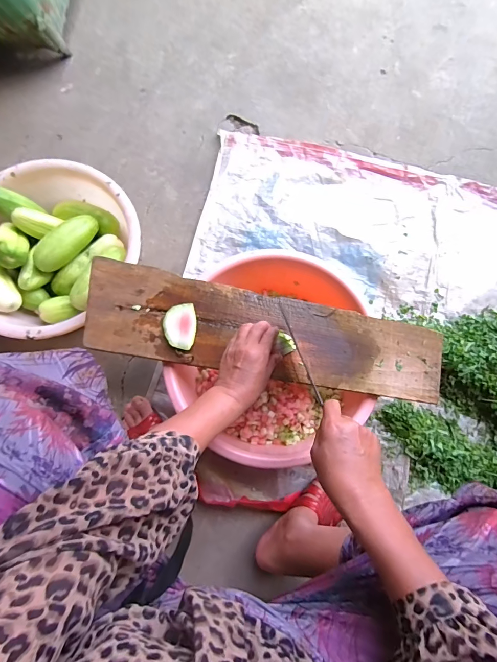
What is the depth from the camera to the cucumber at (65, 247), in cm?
70.4
